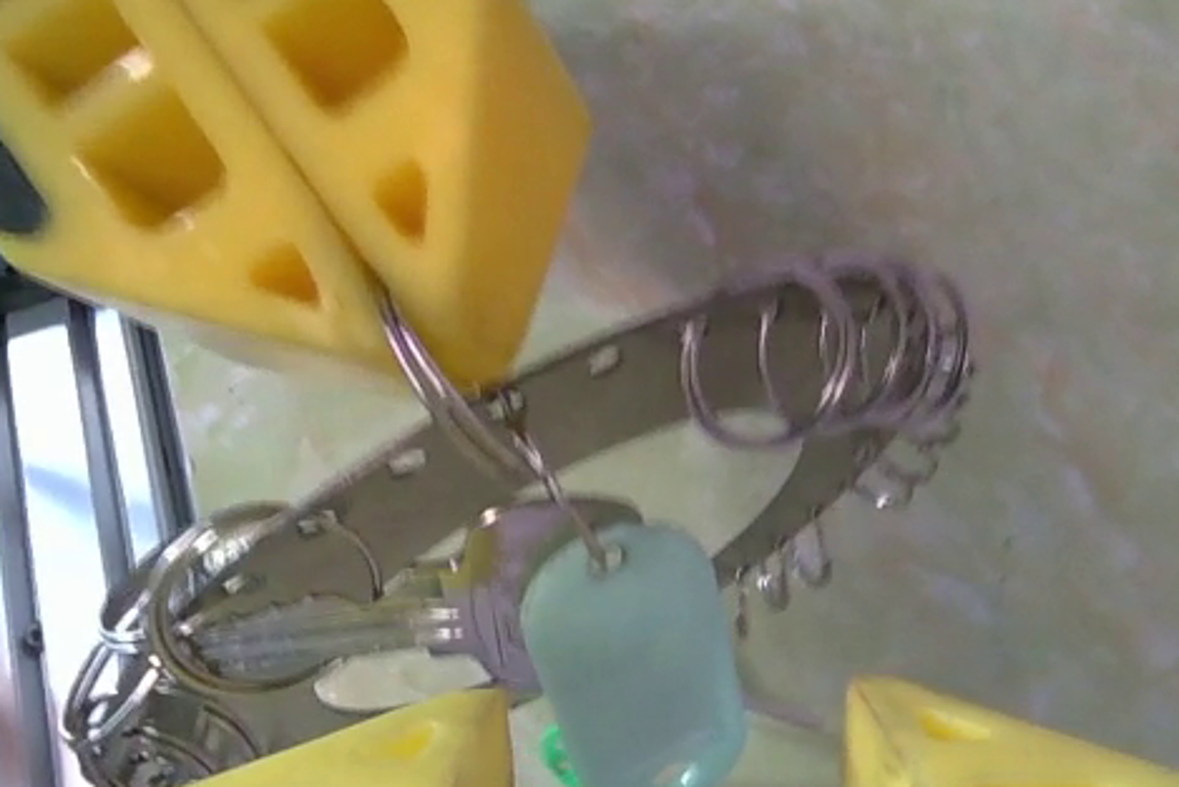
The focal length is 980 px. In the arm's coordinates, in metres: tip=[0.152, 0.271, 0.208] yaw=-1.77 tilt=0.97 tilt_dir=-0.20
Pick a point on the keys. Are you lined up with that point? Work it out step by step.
Keys: at (604, 662)
Going straight down, the gripper lands at: (677, 759)
Offset right in the picture ≈ -0.008 m
Offset up in the picture ≈ 0.008 m
Picture right, in the arm's axes = (cos(yaw), sin(yaw)) = (cos(-1.77), sin(-1.77)) = (-0.198, -0.980)
Picture up, in the arm's axes = (-sin(yaw), cos(yaw)) = (0.980, -0.198)
Move = offset right × picture right + offset up × picture up = -0.008 × (-0.198, -0.980) + 0.008 × (0.980, -0.198) = (0.009, 0.006) m
Goal = tip + move = (0.152, 0.271) + (0.009, 0.006) = (0.161, 0.277) m
Length of the move = √(0.009² + 0.006²) = 0.011 m
Lined up (within 0.02 m)? 0.011 < 0.02, so yes
